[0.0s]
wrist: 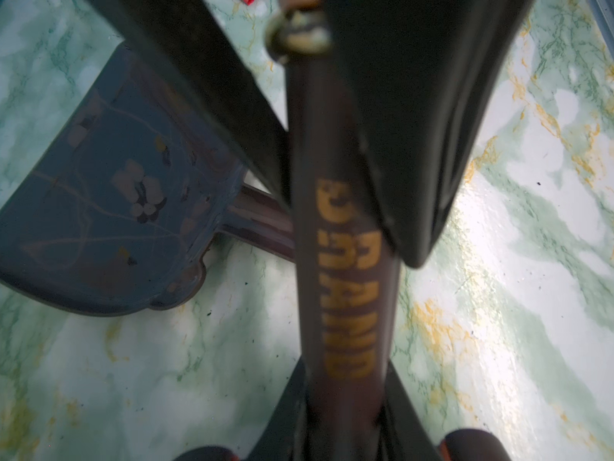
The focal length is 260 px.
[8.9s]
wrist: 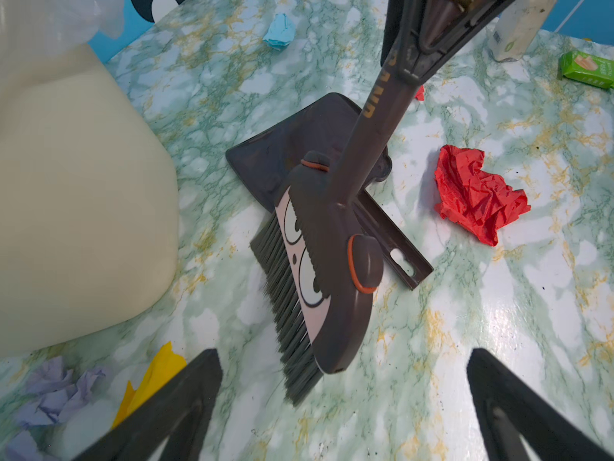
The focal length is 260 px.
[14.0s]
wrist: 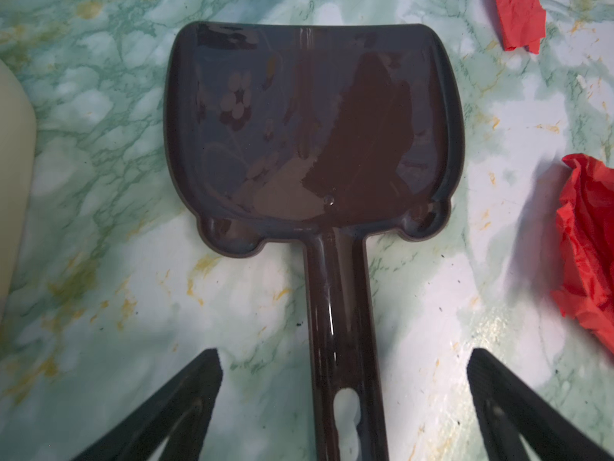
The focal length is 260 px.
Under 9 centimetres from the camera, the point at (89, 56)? No
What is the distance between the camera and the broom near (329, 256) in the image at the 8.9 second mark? 15.1 centimetres
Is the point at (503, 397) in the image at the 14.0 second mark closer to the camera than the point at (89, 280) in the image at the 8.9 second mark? Yes
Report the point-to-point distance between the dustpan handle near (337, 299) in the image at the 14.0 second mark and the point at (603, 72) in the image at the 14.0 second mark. 25.1 centimetres
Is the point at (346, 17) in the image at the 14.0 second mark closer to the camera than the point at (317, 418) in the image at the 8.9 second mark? Yes
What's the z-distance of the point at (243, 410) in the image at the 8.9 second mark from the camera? 22.1 centimetres
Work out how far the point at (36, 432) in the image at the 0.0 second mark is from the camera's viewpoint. 16.6 centimetres
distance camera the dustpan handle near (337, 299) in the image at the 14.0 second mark 12.8 centimetres
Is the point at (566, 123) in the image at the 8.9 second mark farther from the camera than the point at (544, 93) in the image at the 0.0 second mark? Yes
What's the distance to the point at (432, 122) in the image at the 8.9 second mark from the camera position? 30.8 centimetres
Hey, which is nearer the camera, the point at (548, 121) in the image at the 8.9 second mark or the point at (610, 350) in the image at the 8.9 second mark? The point at (610, 350) in the image at the 8.9 second mark
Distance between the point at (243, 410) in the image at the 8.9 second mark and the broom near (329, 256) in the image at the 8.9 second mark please 15.0 centimetres
